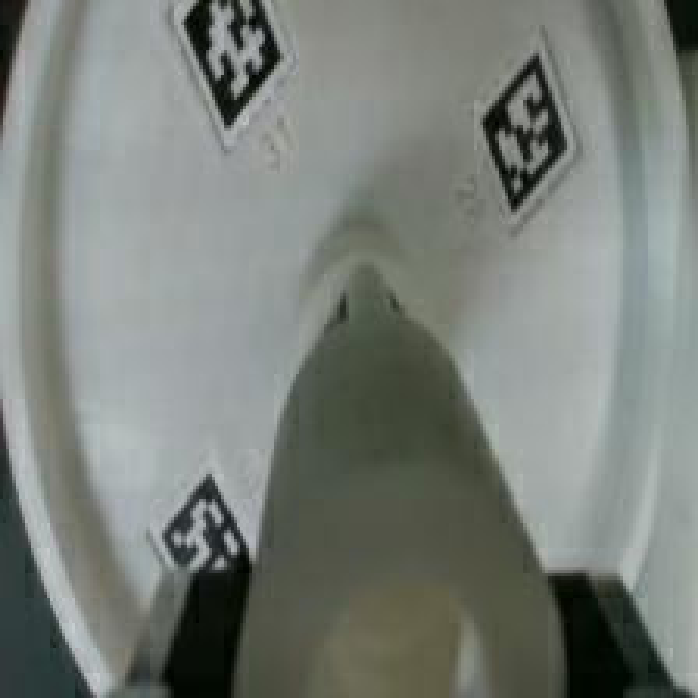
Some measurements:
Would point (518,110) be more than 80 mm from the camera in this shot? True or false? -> true
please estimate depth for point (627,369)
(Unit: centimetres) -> Close to 16.5 cm.
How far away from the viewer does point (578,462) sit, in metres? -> Close to 0.170 m.
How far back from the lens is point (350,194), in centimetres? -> Approximately 15.1 cm.
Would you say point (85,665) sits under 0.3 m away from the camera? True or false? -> true
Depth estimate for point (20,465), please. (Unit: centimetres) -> The camera is 14.1 cm from point (20,465).
